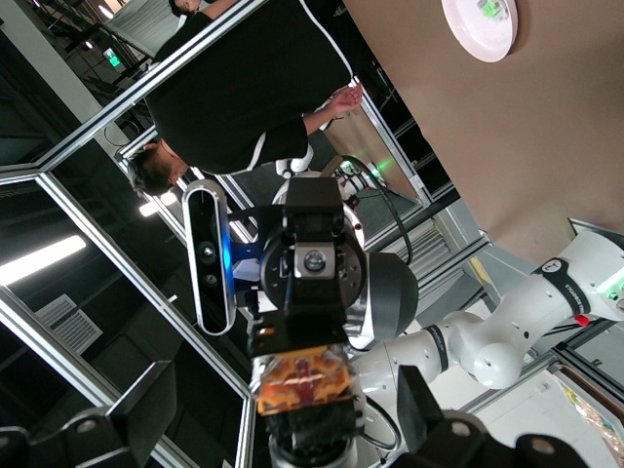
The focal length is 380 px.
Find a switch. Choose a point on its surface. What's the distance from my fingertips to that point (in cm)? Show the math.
Where the fingertips would meet: at (289, 372), depth: about 16.4 cm
Switch: at (303, 384), depth: about 19.7 cm
Forward = object depth - fingertip depth = 19.7 - 16.4 = 3.3 cm
Right of the fingertips: about 0.5 cm
Down from the fingertips: about 1.8 cm
Total distance = sqrt(forward^2 + right^2 + down^2) = sqrt(3.3^2 + 0.5^2 + 1.8^2) = 3.8 cm
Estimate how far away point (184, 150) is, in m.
1.428
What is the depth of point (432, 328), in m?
0.753
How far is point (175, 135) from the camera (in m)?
1.394
